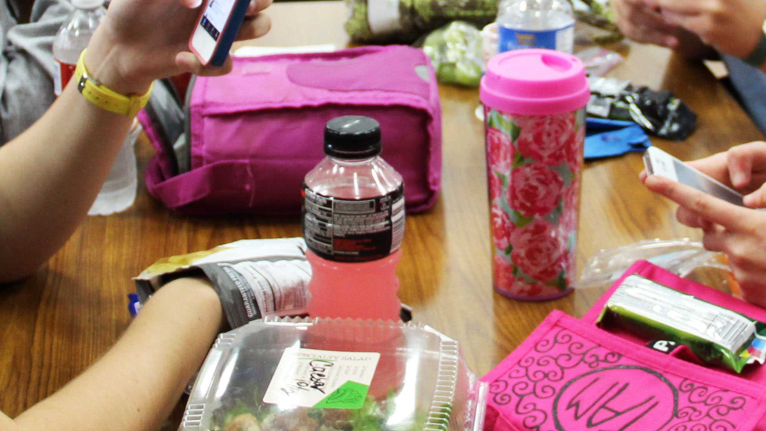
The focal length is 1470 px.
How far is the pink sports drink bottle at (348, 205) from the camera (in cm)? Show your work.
Edges: (353, 115), (353, 317)
Physical span ~ 18.6 cm
Apparent span = 317 - 115 = 202 px
Distance from the camera = focal length * physical span / apparent span = 1470 * 18.6 / 202 = 135.4 cm
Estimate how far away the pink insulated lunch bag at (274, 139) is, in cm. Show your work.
Edges: (144, 130), (440, 124)
Physical span ~ 33.7 cm
Apparent span = sqrt((440 - 144)**2 + (130 - 124)**2) = 296 px
Distance from the camera = focal length * physical span / apparent span = 1470 * 33.7 / 296 = 167.4 cm
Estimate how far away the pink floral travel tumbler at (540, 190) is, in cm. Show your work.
Edges: (534, 48), (534, 300)
Physical span ~ 24.7 cm
Apparent span = 300 - 48 = 252 px
Distance from the camera = focal length * physical span / apparent span = 1470 * 24.7 / 252 = 144.1 cm
